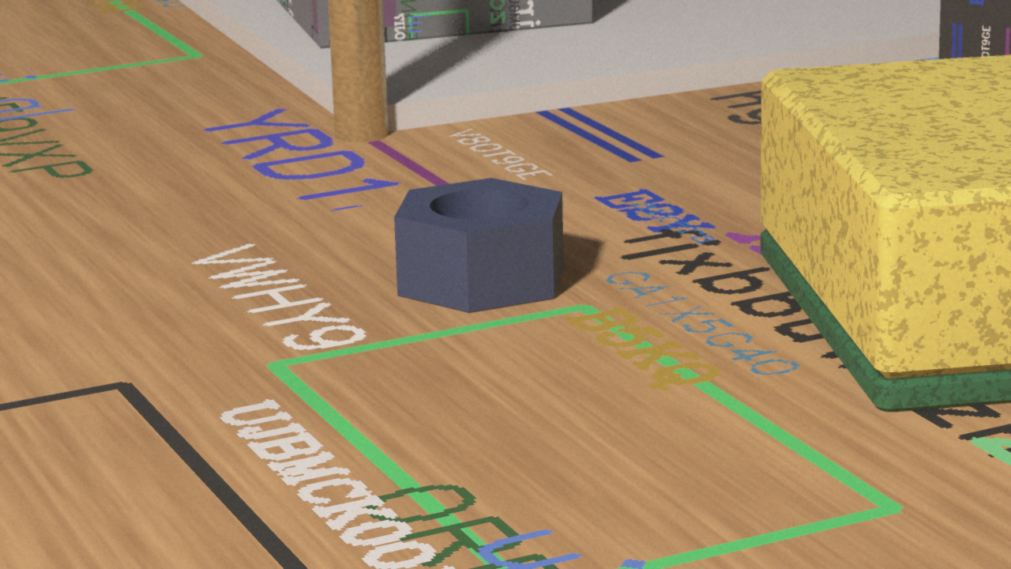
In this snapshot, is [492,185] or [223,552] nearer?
[223,552]

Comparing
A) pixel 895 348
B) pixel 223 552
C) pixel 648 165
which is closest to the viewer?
pixel 223 552

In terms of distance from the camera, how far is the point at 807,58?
683mm

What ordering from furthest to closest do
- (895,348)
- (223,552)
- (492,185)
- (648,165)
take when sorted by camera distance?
(648,165), (492,185), (895,348), (223,552)

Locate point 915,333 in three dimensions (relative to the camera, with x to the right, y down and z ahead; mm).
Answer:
(72, 9, 456)

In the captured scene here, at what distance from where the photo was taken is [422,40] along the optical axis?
0.70m

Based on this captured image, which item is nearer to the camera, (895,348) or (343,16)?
(895,348)

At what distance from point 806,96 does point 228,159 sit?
169mm

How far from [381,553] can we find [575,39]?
31.0 centimetres

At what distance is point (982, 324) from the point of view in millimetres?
457

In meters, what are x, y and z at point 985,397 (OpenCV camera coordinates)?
(0.086, 0.020, 0.462)

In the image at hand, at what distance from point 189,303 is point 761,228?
126mm

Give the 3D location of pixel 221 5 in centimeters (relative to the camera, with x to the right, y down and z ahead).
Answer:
(-8.2, -8.0, 74.8)

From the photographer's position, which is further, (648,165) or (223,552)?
(648,165)

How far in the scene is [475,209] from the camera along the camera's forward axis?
53.8cm

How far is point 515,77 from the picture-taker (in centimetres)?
66.2

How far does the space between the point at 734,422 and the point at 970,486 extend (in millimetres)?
47

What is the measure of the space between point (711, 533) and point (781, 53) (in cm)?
28.6

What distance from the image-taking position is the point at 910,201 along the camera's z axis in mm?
448

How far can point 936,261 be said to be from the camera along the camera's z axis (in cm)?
45.2

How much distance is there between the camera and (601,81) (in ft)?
2.17

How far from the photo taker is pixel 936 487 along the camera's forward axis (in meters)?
0.43

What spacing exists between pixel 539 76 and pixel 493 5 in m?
0.05
